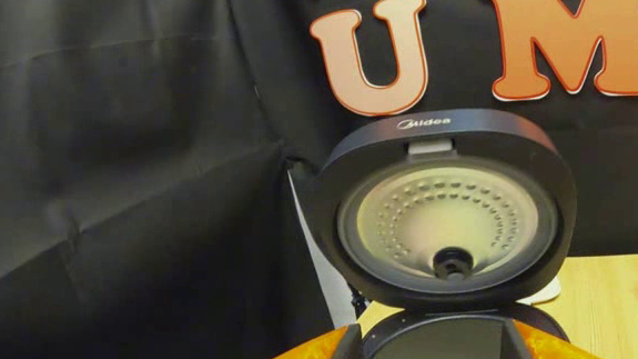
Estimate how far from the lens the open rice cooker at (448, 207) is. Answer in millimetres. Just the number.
291
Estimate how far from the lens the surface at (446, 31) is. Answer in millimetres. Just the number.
667
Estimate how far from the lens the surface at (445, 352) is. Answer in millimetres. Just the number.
373
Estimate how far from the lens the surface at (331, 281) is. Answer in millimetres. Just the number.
1250
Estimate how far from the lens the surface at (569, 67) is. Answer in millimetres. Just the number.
532
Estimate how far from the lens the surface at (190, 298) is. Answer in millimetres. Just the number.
763
